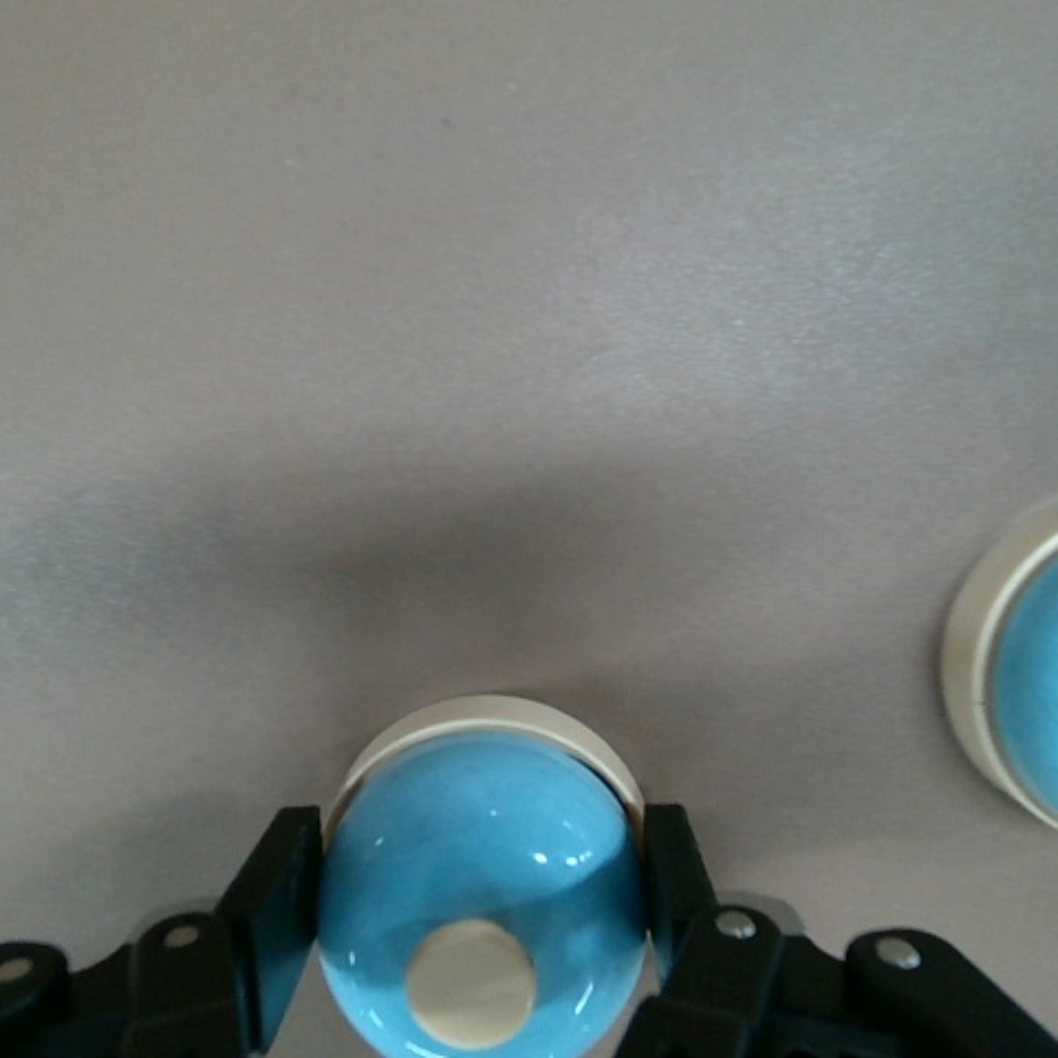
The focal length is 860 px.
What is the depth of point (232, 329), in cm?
15.7
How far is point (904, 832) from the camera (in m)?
0.163
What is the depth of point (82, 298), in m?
0.157
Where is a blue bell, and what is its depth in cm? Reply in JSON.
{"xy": [479, 882], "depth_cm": 12.9}
